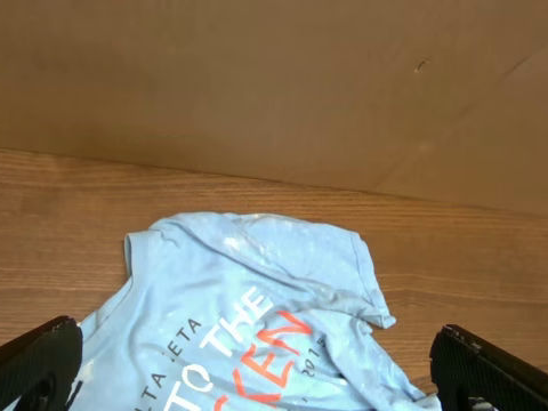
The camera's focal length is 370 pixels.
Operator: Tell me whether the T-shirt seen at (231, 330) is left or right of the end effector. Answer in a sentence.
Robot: In the photo, the T-shirt seen at (231, 330) is found to the left of the gripper.
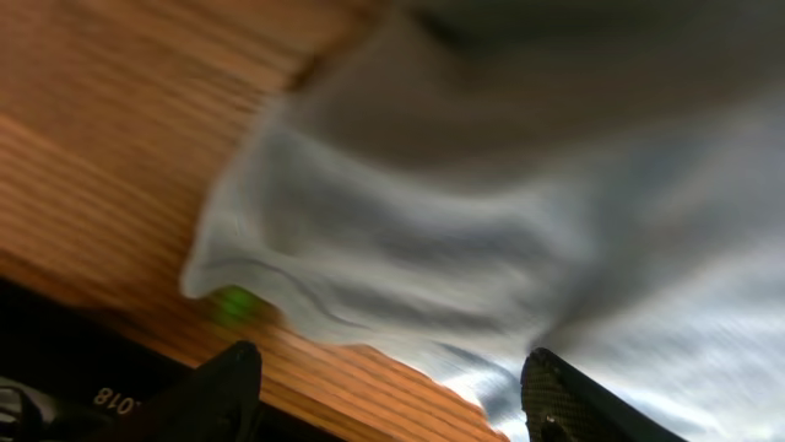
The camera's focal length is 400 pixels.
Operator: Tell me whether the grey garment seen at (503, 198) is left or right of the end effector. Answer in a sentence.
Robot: In the photo, the grey garment seen at (503, 198) is found to the right of the gripper.
